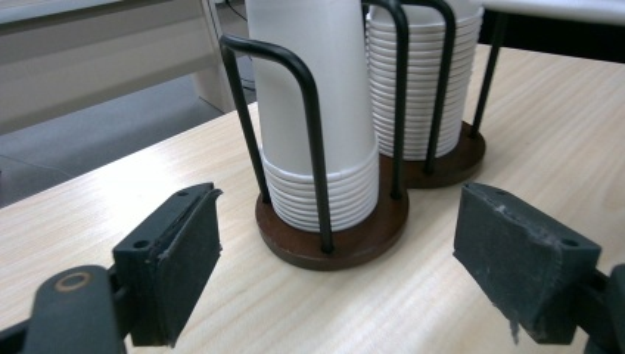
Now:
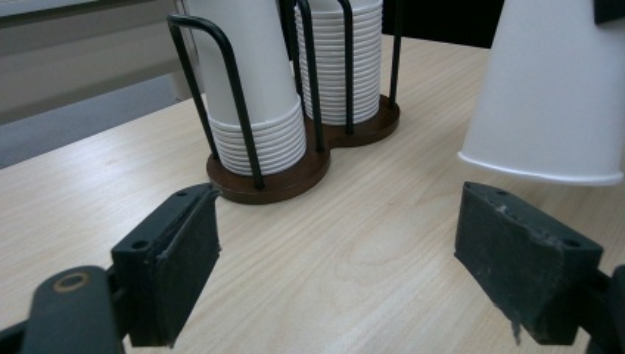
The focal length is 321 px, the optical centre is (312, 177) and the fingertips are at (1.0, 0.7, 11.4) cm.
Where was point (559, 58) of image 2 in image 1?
out of view
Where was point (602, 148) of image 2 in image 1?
out of view
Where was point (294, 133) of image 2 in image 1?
[370, 181]
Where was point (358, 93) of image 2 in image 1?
[446, 123]
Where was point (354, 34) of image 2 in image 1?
[453, 52]
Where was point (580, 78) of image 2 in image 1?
out of view
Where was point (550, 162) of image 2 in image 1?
out of view
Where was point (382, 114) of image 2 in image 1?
[464, 146]
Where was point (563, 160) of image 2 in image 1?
out of view
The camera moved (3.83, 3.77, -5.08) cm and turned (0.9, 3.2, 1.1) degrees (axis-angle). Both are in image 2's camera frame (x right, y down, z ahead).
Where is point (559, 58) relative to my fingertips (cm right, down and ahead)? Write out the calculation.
Same point in image 1: out of view, so can't triangulate
Depth ≈ 14.1 cm
Right of the camera ≈ 11.0 cm
Down from the camera ≈ -5.3 cm
From the fingertips = (right, down, depth) − fingertips = (11.0, -5.3, 14.1) − (1.0, 0.7, 11.4) = (10.0, -6.0, 2.7) cm
Is that point where the fingertips would close? no
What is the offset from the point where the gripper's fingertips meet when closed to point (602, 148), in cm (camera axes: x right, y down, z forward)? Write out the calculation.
Same point in image 1: out of view, so can't triangulate
Depth ≈ 14.4 cm
Right of the camera = (x − centre x) × depth ÷ focal length = (602 − 312) × 14.4 ÷ 321 = 13.0 cm
Down from the camera = (y − centre y) × depth ÷ focal length = (148 − 177) × 14.4 ÷ 321 = -1.3 cm
From the fingertips = (right, down, depth) − fingertips = (13.0, -1.3, 14.4) − (1.0, 0.7, 11.4) = (12.0, -2.0, 3.0) cm
Is that point where the fingertips would close? no
